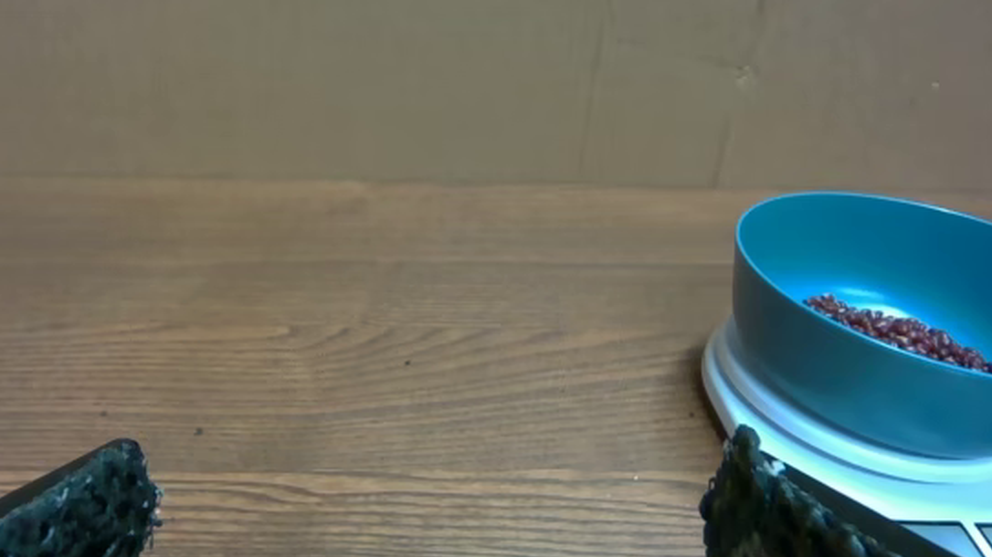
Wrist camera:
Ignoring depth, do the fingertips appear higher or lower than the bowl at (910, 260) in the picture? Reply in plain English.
In the picture, the fingertips appear lower than the bowl at (910, 260).

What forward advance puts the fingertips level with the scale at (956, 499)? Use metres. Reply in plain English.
It's 0.12 m.

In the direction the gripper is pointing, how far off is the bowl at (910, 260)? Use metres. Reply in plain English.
0.24 m or so.

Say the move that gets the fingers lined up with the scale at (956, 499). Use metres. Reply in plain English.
It needs 0.23 m to the right and 0.14 m down.

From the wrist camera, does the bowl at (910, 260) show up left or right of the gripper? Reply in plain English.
Should be right.

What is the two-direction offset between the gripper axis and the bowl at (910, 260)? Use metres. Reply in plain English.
In the end effector's frame, pointing the fingers straight at the bowl at (910, 260) calls for a shift of 0.28 m to the right and 0.08 m down.

